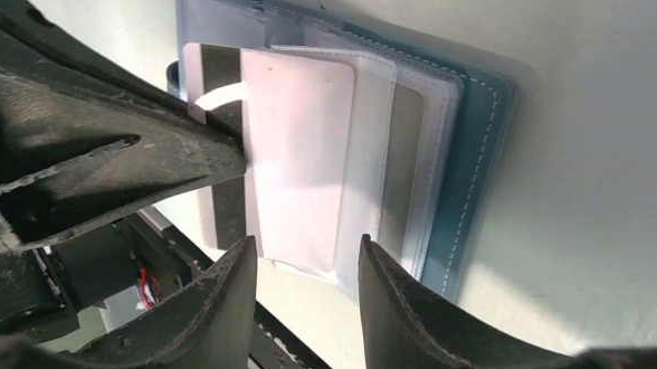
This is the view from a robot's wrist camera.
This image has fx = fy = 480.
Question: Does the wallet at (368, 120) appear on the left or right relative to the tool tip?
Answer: Right

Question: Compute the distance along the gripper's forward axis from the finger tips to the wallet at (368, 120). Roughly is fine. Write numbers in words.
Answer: Three centimetres

